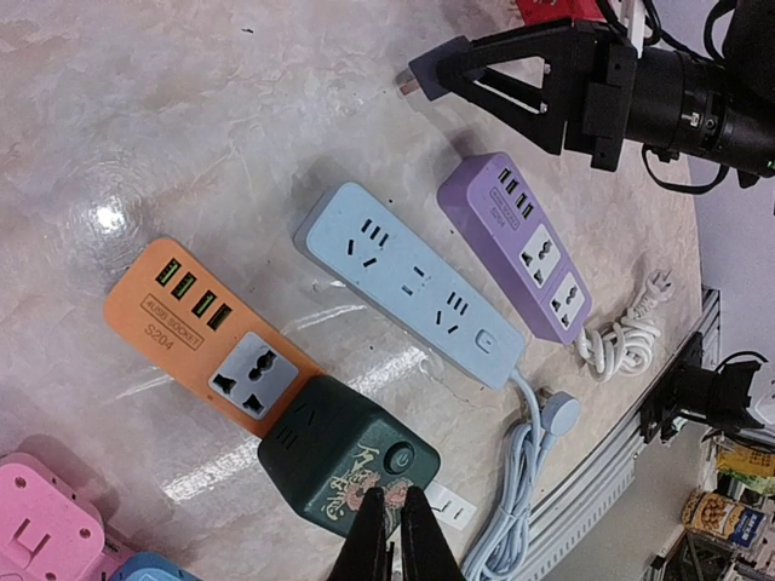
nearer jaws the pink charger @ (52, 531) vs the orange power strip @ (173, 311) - the orange power strip
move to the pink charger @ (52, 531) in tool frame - left 16.1 cm, down 7.5 cm and forward 1.0 cm
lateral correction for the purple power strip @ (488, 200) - right
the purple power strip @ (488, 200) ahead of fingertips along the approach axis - 19.3 cm
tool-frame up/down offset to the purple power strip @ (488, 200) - up 2.5 cm
